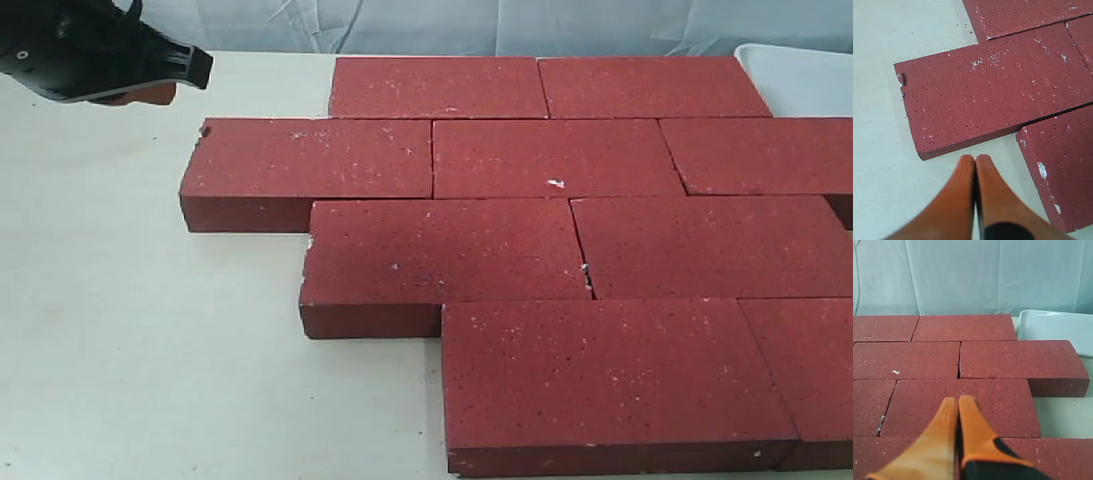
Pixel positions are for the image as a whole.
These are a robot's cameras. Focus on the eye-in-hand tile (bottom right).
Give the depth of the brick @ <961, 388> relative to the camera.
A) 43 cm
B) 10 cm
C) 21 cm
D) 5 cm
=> A
